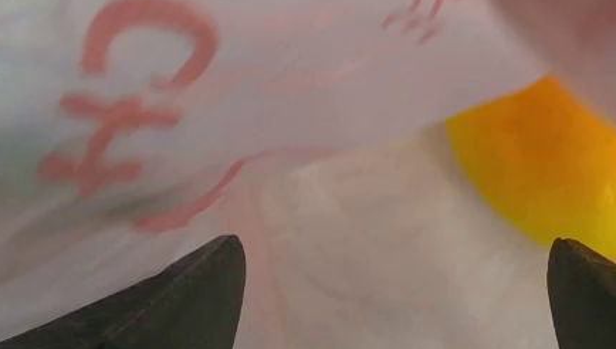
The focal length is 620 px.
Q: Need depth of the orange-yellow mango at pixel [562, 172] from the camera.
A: 173 mm
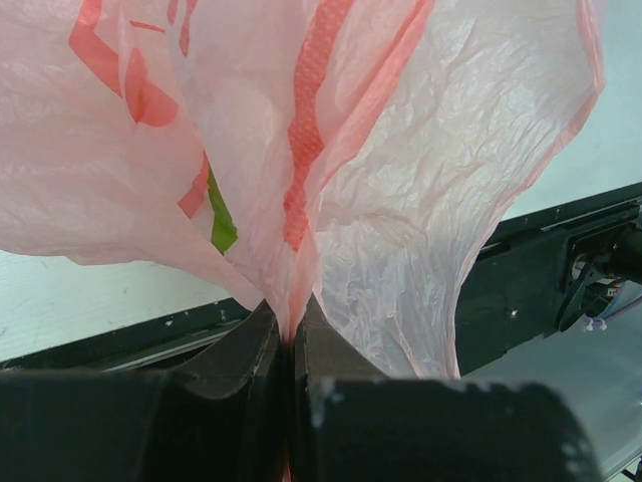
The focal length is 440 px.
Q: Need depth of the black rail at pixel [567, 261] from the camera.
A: 495 mm
